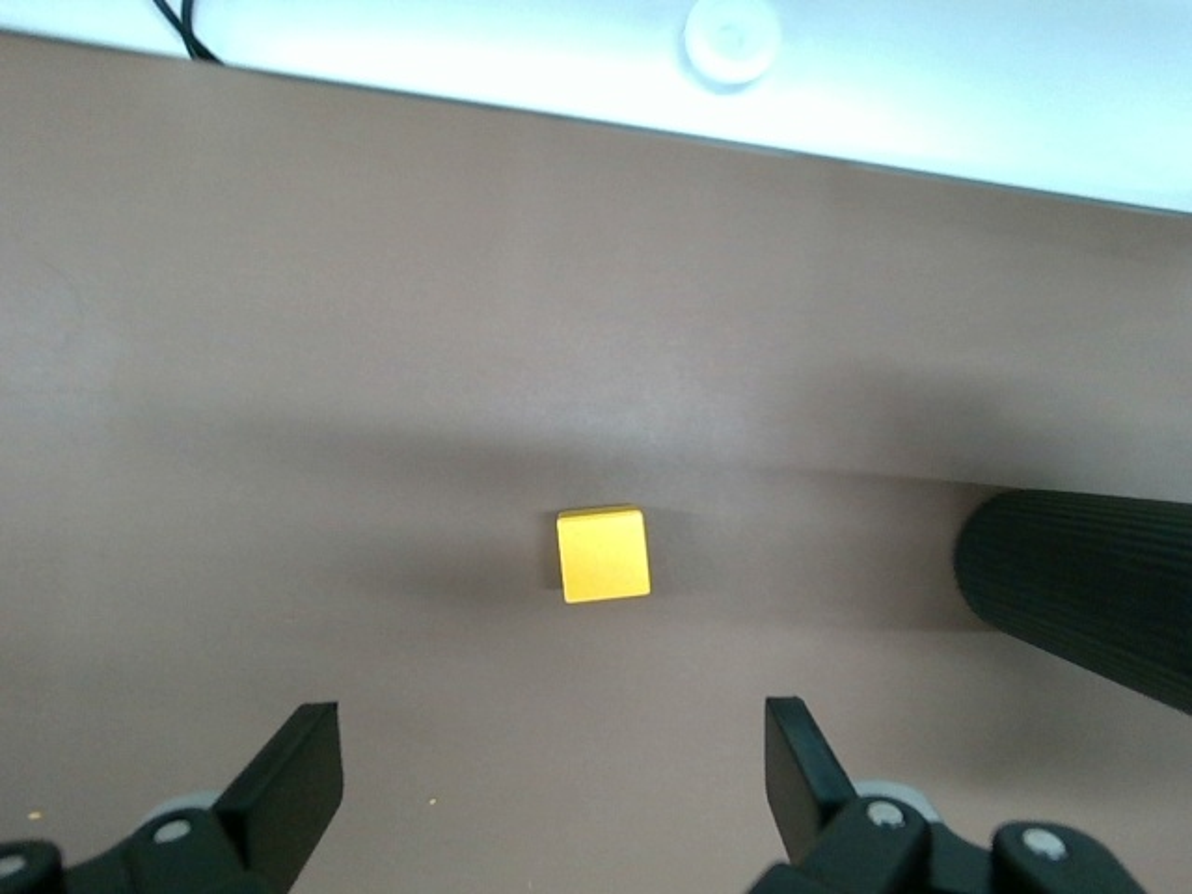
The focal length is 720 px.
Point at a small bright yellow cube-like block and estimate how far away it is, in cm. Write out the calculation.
Position in the image: (602, 541)
Opposite edges: (599, 509), (608, 598)
Span in pixels = sqrt((608 - 599)^2 + (598 - 509)^2) = 89 px
True span: about 5.2 cm
Distance = focal length * true span / span in pixels = 720 * 5.2 / 89 = 42.1 cm
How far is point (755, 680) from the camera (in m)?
0.46
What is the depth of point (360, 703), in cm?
45.5
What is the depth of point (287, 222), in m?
0.45
